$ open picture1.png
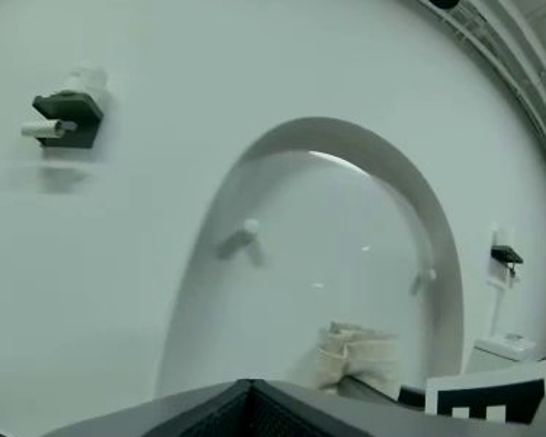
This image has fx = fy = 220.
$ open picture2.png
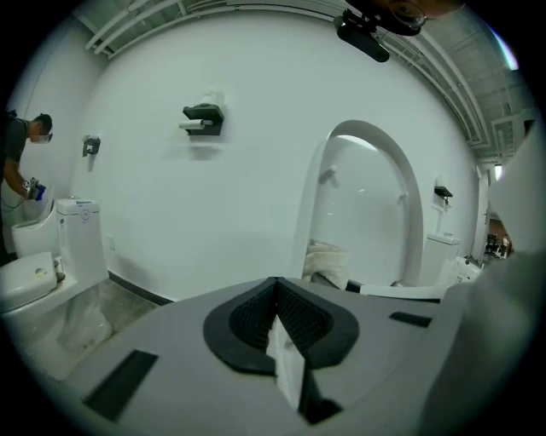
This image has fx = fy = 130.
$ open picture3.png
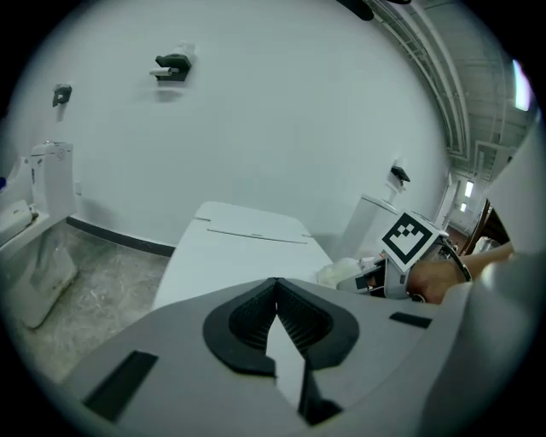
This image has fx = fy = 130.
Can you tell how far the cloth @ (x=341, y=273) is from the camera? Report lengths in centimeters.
23
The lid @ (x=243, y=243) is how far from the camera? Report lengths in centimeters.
30
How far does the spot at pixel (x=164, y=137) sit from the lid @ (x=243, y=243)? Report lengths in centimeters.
65
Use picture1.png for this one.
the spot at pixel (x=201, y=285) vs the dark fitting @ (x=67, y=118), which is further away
dark fitting @ (x=67, y=118)
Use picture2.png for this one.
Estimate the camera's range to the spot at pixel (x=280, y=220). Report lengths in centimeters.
56
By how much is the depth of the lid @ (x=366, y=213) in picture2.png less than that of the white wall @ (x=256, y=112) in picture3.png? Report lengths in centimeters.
24
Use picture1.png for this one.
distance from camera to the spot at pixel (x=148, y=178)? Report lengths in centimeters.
47
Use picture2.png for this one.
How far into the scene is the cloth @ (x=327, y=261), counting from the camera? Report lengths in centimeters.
18
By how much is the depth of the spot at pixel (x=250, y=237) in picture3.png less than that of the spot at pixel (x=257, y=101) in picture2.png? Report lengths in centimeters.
15
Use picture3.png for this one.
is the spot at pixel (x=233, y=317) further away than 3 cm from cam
yes
